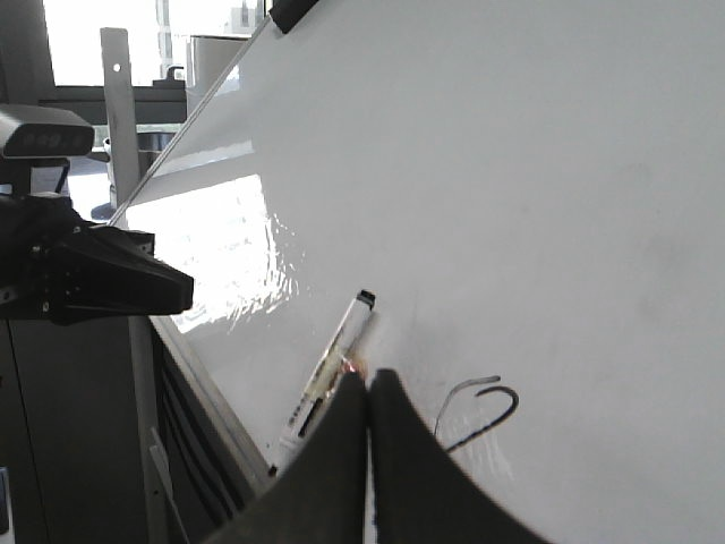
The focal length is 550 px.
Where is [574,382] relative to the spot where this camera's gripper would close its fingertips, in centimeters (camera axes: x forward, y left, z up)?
(16.6, -10.5, -3.0)

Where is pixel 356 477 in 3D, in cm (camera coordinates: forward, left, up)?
(7.5, 0.1, -2.9)

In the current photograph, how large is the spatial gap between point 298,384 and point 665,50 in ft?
1.08

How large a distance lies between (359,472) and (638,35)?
37.3 centimetres

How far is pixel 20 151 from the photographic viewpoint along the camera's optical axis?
1.052ft

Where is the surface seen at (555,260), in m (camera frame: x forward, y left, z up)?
(0.325, -0.110, 0.000)

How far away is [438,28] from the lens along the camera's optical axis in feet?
1.71

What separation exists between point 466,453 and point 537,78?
10.49 inches

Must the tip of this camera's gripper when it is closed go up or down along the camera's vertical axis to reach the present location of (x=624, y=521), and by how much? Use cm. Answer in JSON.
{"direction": "down", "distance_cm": 8.1}

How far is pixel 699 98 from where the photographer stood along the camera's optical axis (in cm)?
31.2

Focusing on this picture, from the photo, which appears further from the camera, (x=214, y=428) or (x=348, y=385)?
(x=214, y=428)

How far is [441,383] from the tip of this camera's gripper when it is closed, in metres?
0.23

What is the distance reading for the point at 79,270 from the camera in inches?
12.29

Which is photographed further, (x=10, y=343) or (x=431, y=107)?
(x=10, y=343)

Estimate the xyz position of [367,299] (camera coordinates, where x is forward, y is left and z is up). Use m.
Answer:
(0.380, 0.000, -0.027)

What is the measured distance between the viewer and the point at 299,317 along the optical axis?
1.498 ft

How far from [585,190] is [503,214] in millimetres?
53

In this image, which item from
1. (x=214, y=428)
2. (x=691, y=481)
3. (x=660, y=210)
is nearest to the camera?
(x=691, y=481)

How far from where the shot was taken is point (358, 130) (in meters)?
0.53

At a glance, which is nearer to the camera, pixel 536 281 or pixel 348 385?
pixel 348 385

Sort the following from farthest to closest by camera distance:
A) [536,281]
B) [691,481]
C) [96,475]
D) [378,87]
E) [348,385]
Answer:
[96,475] → [378,87] → [536,281] → [691,481] → [348,385]

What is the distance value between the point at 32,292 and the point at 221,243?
30.4cm

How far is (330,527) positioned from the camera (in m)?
0.06

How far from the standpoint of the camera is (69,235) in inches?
12.55

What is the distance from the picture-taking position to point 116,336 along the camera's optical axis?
1019 millimetres

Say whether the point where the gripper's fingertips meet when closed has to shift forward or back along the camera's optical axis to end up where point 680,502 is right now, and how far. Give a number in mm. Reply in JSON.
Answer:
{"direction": "forward", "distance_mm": 114}

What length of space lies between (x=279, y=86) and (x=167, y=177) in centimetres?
23.8
